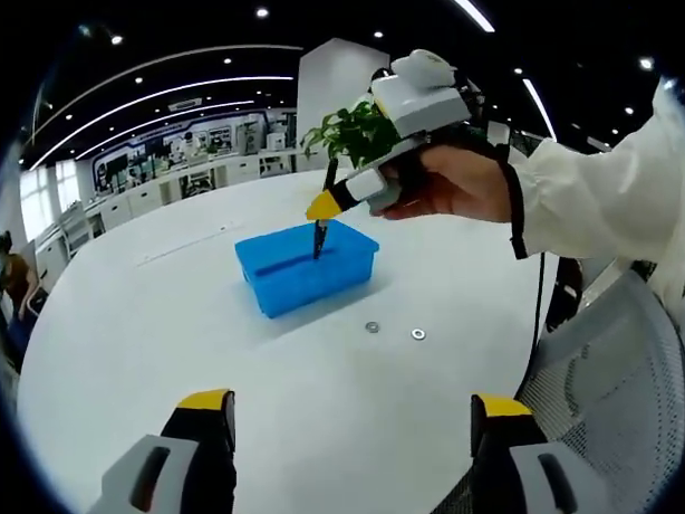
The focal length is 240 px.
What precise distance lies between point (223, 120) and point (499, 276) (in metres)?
5.633

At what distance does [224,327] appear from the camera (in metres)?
0.240

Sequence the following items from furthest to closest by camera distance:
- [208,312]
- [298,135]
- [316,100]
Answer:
[298,135] → [316,100] → [208,312]

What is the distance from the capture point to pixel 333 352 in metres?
0.219

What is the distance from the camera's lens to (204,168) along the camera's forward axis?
85.03 inches

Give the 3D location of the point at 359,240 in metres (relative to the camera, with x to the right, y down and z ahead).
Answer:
(0.025, -0.023, 0.336)

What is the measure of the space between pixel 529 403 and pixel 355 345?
20.4cm

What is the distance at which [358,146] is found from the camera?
612mm

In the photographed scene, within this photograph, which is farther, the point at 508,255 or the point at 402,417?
the point at 508,255

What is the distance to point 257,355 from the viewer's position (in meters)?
0.211

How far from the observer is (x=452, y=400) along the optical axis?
16.5 centimetres

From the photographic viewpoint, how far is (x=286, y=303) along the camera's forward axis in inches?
10.14

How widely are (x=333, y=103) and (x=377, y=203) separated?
2.838m

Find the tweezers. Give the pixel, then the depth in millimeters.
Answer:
[318,240], 256 millimeters

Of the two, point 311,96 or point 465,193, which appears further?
point 311,96

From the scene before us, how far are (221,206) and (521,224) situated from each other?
74.1 centimetres

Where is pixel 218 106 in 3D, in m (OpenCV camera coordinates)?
(-2.613, -3.196, 3.677)

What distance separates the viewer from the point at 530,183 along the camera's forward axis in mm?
134
